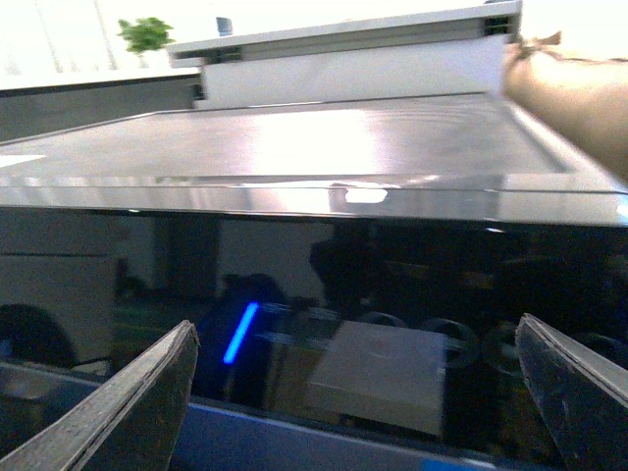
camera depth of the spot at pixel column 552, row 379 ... 0.086 m.
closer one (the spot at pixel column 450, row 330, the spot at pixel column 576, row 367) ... The spot at pixel column 576, row 367.
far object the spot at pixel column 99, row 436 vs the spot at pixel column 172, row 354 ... The spot at pixel column 172, row 354.
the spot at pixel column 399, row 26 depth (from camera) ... 0.591 m.
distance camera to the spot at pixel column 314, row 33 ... 0.621 m.
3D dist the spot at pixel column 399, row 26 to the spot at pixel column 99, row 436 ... 0.658 m.
